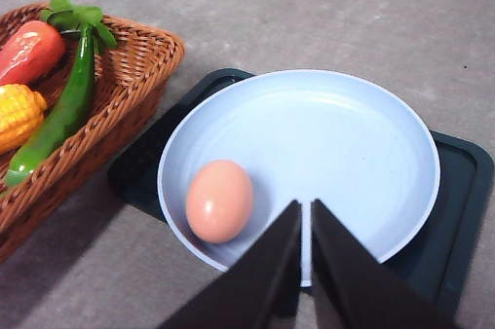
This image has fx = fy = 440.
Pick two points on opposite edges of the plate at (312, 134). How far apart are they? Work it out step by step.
Real size ~ 19.3 cm
Edges: (163, 150), (435, 200)
Size in the image = sqrt((435 - 163)**2 + (200 - 150)**2) = 277 px
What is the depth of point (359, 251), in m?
0.092
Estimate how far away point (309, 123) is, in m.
0.371
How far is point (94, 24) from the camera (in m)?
0.391
